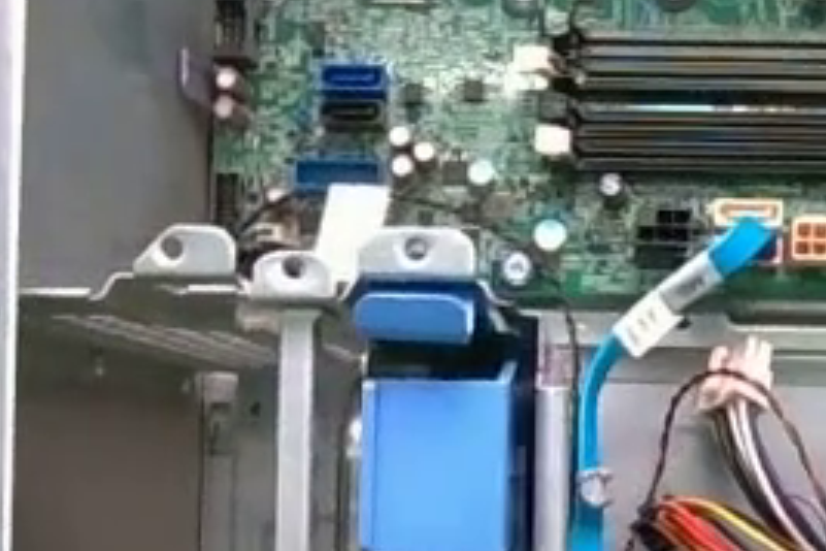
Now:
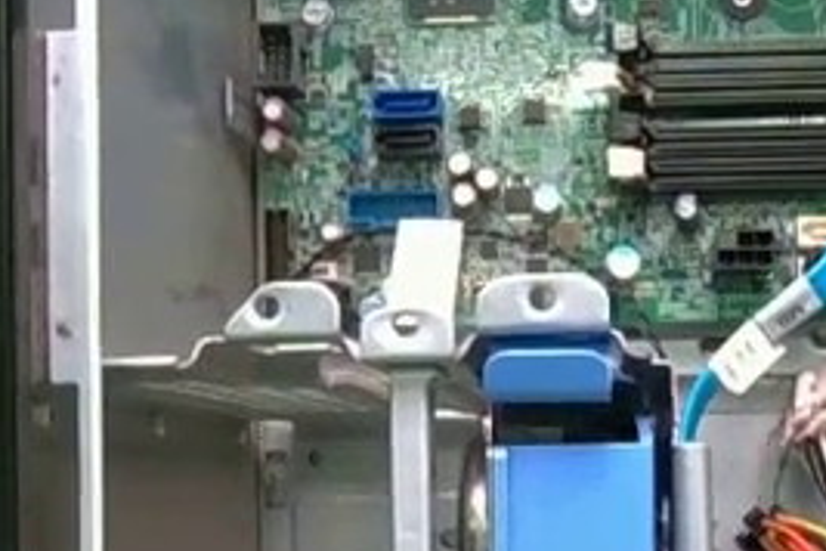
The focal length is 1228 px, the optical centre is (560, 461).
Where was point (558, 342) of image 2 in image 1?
[426, 287]
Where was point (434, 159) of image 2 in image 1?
[377, 131]
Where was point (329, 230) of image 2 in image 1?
[274, 193]
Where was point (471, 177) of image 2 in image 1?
[410, 149]
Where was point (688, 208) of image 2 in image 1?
[612, 187]
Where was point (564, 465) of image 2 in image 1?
[427, 398]
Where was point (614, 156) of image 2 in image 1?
[542, 134]
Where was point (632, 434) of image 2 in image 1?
[493, 375]
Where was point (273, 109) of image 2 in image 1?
[227, 78]
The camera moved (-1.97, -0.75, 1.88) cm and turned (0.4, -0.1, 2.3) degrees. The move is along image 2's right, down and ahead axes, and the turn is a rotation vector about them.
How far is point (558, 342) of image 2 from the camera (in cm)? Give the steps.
In image 1: (426, 287)
Lens distortion: small
Without the rotation = (426, 287) rotated by (-0.4, 0.1, -2.3) degrees = (422, 301)
Parallax in x = 422 - 558 = -136 px
Pixels from centre = 422 - 560 = -138 px
Depth = (focal length * move right - pixels from centre * move ahead) / parallax = (1228 * (-1.97) - (-138) * 1.88) / (-136) = (-2419.16 - (-259.44)) / (-136) = -2159.72 / (-136) = 15.9 cm
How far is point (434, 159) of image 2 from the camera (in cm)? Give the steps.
In image 1: (377, 131)
Lens distortion: small
Without the rotation = (377, 131) rotated by (-0.4, 0.1, -2.3) degrees = (367, 148)
Parallax in x = 367 - 434 = -67 px
Pixels from centre = 367 - 560 = -193 px
Depth = (focal length * move right - pixels from centre * move ahead) / parallax = (1228 * (-1.97) - (-193) * 1.88) / (-67) = (-2419.16 - (-362.84)) / (-67) = -2056.32 / (-67) = 30.7 cm
